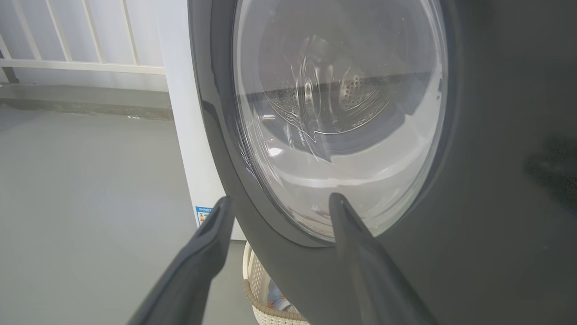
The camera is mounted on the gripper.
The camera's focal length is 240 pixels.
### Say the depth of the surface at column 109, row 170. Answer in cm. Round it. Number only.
83

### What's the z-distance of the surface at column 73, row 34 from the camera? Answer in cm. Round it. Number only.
100

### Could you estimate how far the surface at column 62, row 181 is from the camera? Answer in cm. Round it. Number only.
77

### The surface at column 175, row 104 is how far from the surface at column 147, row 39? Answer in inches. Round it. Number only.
33

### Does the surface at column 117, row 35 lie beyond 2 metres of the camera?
No

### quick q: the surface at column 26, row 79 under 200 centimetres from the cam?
Yes

